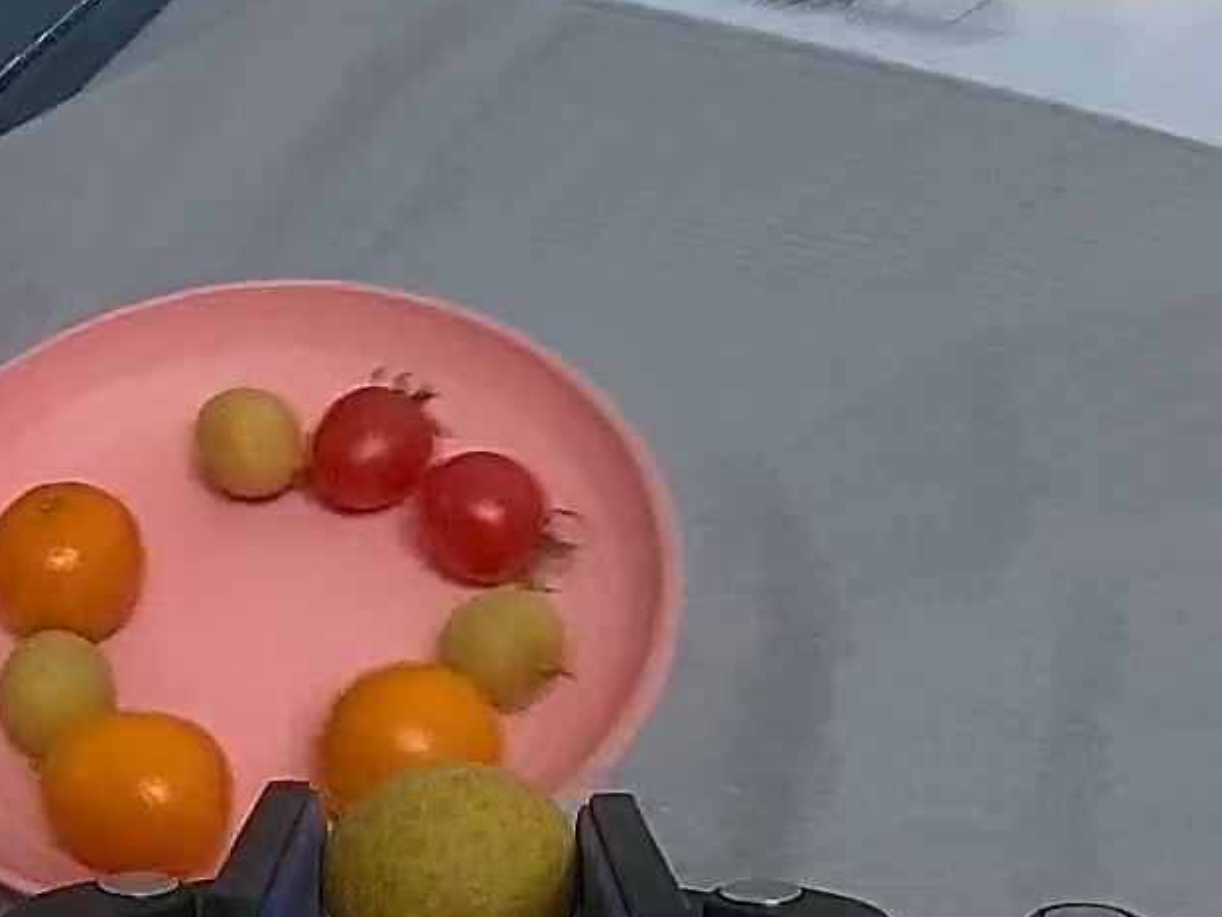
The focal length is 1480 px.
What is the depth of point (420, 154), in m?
0.505
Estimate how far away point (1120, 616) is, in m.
0.357
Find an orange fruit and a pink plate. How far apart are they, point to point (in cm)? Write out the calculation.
Orange fruit: at (67, 559), depth ≈ 34.2 cm
Pink plate: at (265, 604), depth ≈ 36.5 cm
Difference in the image plane ≈ 4.6 cm
Depth difference = 36.5 − 34.2 = 2.3 cm
Total distance = √(difference in the image plane² + depth difference²) = √(4.6² + 2.3²) = 5.1 cm
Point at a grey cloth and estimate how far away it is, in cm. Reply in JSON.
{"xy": [1053, 434], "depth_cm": 40.6}
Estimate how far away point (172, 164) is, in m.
0.487
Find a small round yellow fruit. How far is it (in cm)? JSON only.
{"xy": [450, 880], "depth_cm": 13.3}
